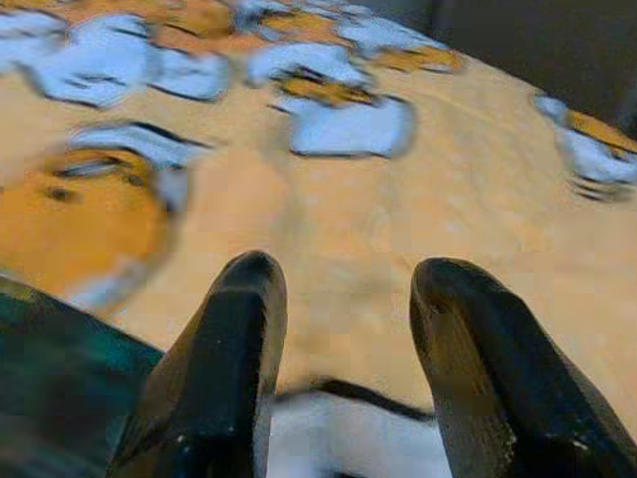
Relative to the camera, the surface at <359, 87> sits at a depth of 45.6 cm.
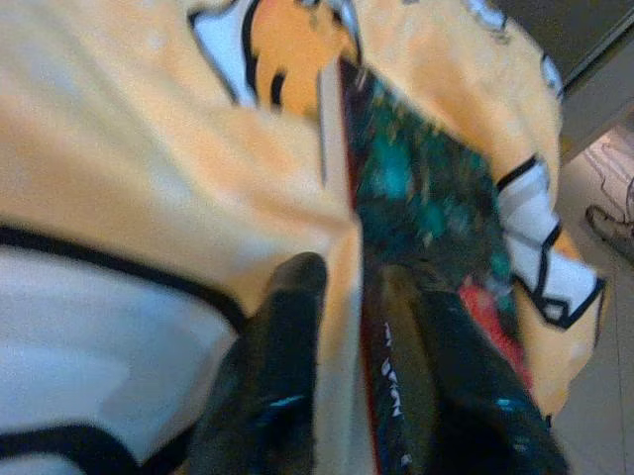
Relative to the camera, the surface at <308, 39> sits at a depth of 23.3 cm.
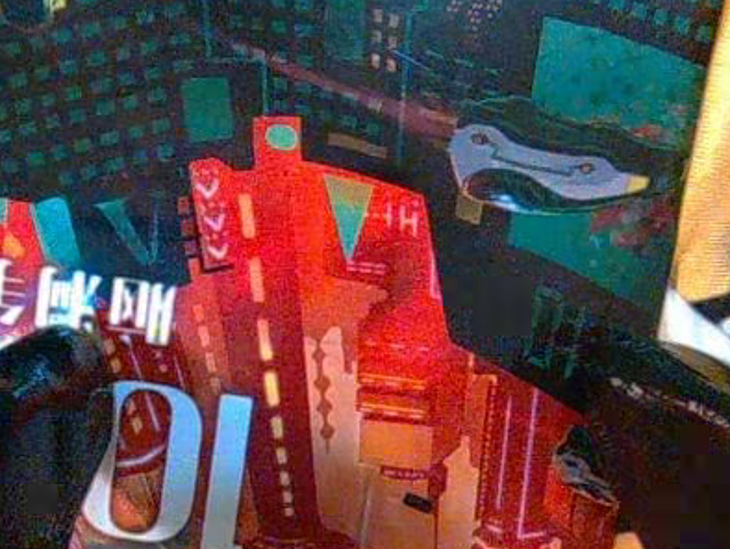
Relative to the camera, the surface at <160, 360> sits at a depth of 10.5 cm.
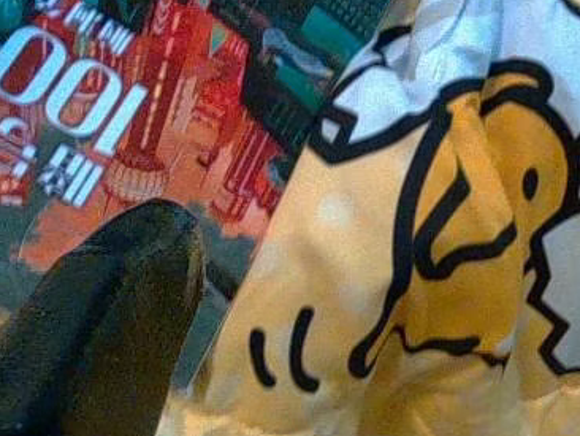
Relative to the camera, the surface at <243, 414> sits at a depth of 21.1 cm.
